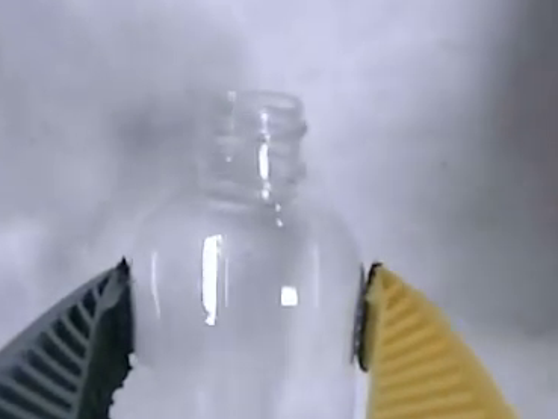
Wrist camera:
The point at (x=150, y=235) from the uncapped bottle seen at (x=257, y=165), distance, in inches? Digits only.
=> 1.0
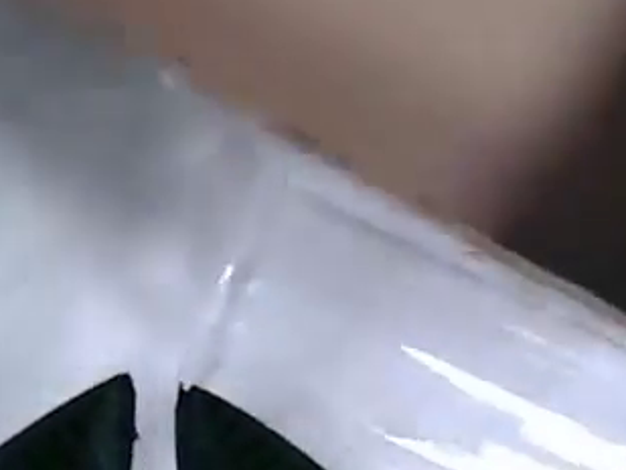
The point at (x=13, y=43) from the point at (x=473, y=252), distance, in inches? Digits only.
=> 3.4
